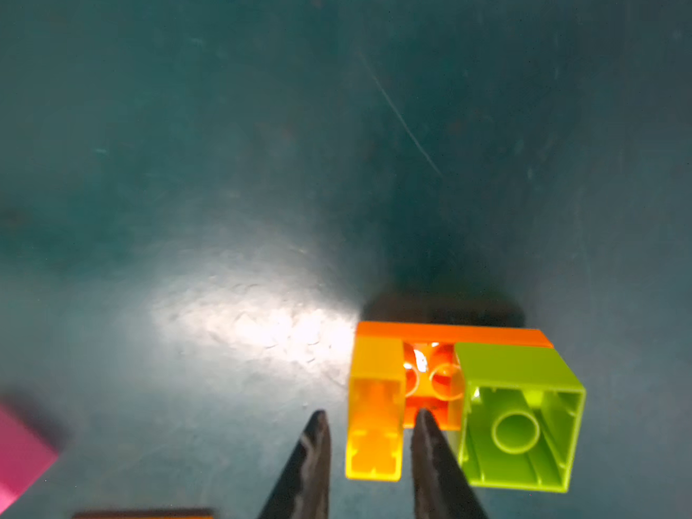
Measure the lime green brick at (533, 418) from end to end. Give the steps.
True span: about 3.1 cm
Opposite edges: (462, 414), (580, 421)
Span in pixels = sqrt((580 - 462)^2 + (421 - 414)^2) = 118 px
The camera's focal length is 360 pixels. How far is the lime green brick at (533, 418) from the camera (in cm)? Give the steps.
Distance from the camera = focal length * true span / span in pixels = 360 * 3.1 / 118 = 9.5 cm
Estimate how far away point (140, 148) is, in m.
0.124
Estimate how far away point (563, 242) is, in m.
0.125
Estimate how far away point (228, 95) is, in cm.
12.0
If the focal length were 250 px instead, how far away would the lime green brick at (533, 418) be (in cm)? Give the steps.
Distance from the camera = focal length * true span / span in pixels = 250 * 3.1 / 118 = 6.6 cm
